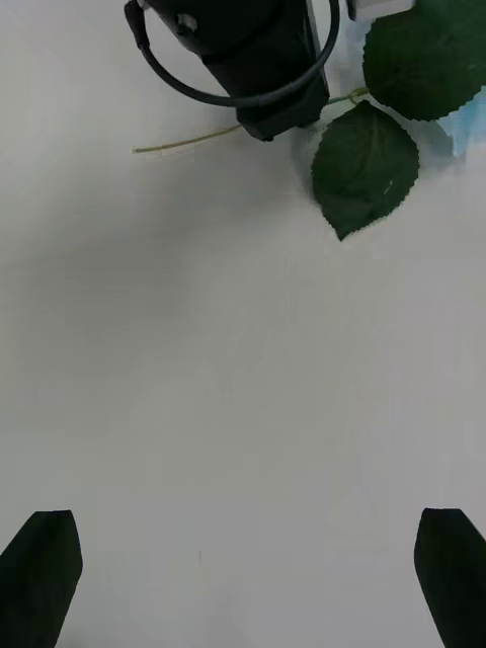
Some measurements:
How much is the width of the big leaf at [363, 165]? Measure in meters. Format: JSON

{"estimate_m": 0.087}

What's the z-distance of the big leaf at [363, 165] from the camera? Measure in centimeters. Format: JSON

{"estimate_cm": 30.9}

